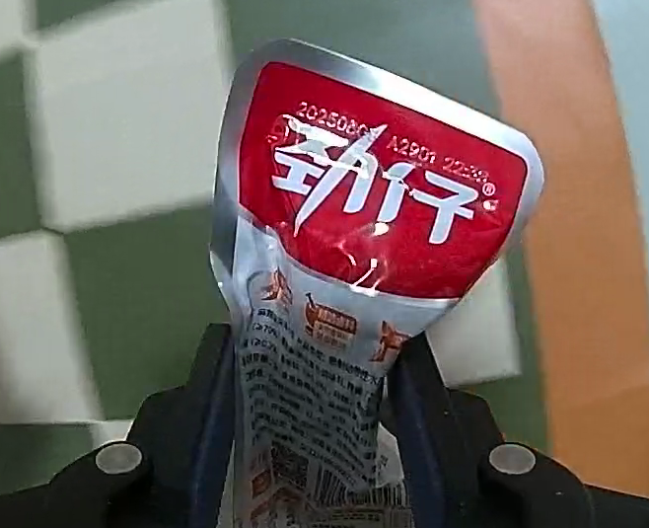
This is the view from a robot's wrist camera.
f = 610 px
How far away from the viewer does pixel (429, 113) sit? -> 99 mm, roughly.
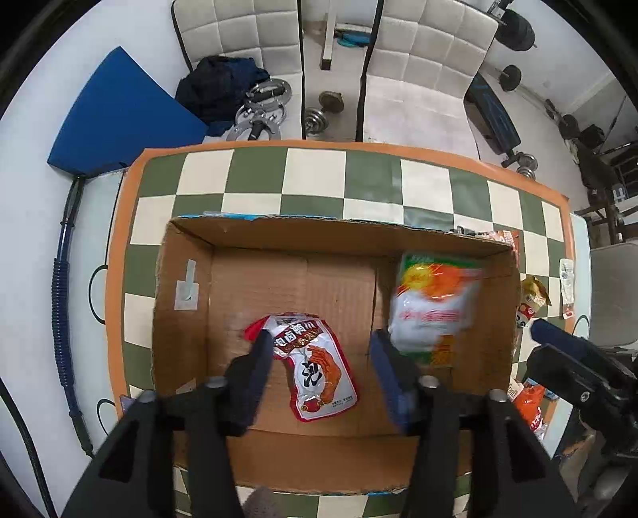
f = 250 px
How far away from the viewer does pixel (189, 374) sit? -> 221 mm, roughly.
